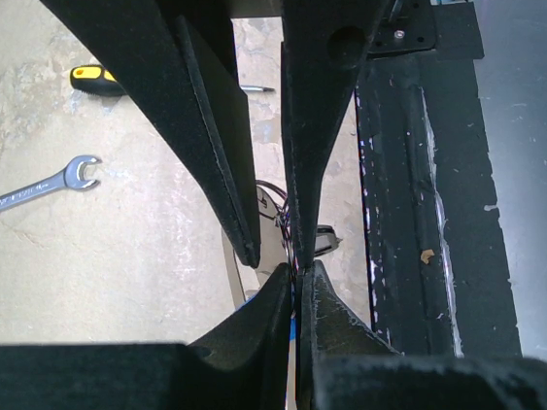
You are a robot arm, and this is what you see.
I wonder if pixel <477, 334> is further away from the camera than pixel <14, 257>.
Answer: no
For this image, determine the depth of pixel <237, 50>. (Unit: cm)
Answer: 43.1 cm
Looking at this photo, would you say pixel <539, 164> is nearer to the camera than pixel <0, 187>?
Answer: yes
